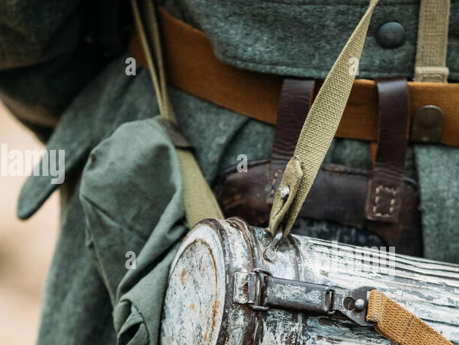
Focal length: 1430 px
- Any idea how wide the belt leather loop near [389, 151] is, in cm?
- about 1.9 cm
- From the image, estimate how long the belt leather loop near [389, 151] really is. (Unit: cm)
- about 9.6 cm
- At what distance from the camera does the brown leather belt appear, in cm?
- about 95.8 cm
